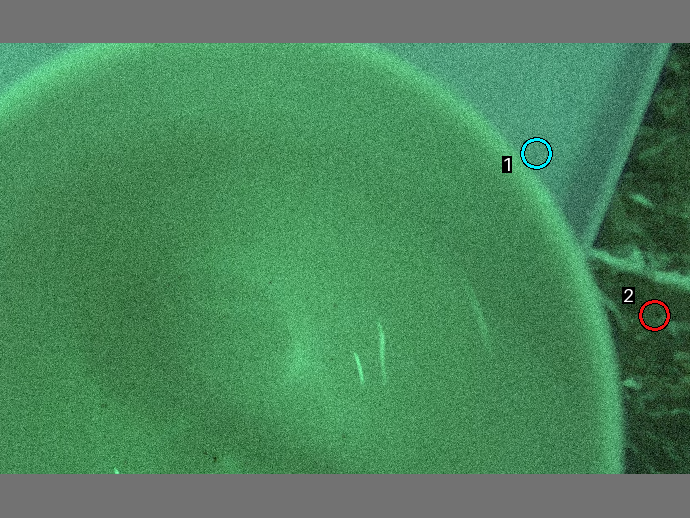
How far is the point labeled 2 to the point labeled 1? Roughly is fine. 5 cm
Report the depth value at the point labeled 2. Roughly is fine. 17 cm
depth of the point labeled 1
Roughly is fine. 17 cm
